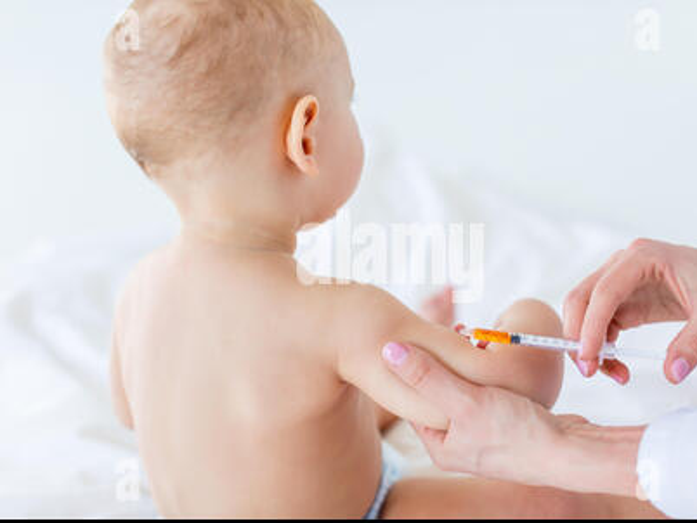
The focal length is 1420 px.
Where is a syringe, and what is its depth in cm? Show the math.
Position in the image: (559, 345)
Opposite edges: (465, 333), (664, 357)
Apparent size = √((664 − 465)² + (357 − 333)²) = 200 px
True size ≈ 13.0 cm
Depth = focal length × true size ÷ apparent size = 1420 × 13.0 ÷ 200 = 92.3 cm
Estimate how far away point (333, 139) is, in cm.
91.4
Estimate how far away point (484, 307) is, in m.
1.270
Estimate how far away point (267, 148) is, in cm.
88.0
